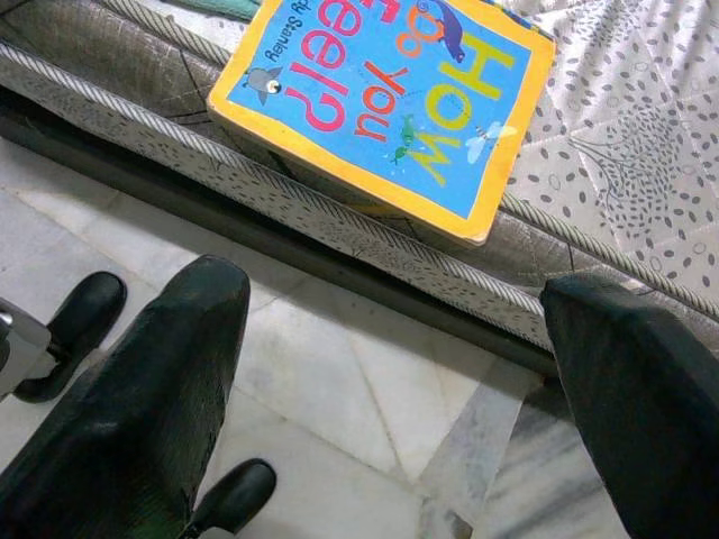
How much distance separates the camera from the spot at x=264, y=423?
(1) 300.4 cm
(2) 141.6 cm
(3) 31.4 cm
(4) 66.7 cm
4

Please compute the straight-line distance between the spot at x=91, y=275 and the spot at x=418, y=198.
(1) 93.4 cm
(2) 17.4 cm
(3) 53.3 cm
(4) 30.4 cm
3

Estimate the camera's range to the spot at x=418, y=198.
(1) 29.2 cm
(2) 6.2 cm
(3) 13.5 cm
1

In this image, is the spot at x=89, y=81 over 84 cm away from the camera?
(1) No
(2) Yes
1

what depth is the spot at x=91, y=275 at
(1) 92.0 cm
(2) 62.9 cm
2

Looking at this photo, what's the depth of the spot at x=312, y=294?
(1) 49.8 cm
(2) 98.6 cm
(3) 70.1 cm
3

